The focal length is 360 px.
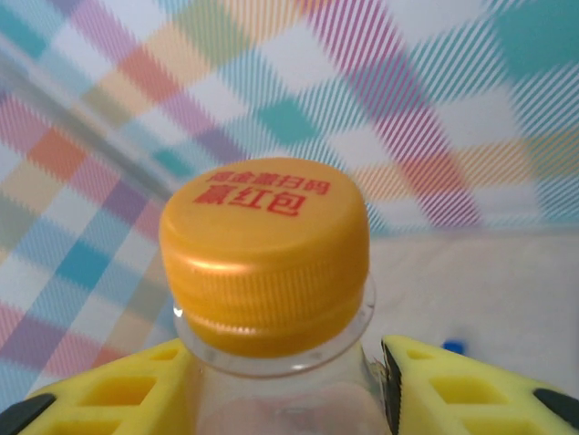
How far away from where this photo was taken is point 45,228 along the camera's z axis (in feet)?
2.393

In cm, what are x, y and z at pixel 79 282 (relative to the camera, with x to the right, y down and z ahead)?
(-45.7, 14.1, 76.9)

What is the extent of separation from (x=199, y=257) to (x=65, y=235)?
2.747ft

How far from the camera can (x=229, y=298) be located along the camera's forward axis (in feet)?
0.197

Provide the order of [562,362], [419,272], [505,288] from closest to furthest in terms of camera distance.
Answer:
[562,362]
[505,288]
[419,272]

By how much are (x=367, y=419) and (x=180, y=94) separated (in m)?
0.624

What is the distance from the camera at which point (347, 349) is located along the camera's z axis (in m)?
0.070

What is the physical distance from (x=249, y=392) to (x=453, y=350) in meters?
0.492

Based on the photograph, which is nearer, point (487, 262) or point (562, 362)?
point (562, 362)

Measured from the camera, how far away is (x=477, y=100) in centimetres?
44.1

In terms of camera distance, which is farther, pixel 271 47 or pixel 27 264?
pixel 27 264

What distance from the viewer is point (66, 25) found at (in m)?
0.564

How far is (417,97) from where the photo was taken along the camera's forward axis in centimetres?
46.4

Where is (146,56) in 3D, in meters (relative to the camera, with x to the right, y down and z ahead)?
(-0.227, -0.254, 0.562)

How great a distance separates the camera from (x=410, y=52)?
41.7cm

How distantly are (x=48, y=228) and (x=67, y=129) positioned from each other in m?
0.220

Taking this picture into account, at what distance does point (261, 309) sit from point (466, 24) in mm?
425

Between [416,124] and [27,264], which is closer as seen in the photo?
[416,124]

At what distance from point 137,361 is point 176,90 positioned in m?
0.607

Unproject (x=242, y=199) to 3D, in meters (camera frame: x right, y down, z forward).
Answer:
(-0.009, -0.004, 0.072)

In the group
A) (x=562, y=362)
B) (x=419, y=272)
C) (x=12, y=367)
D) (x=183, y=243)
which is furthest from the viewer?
(x=12, y=367)

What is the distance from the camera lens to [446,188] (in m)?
0.585

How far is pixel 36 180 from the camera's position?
0.724 m
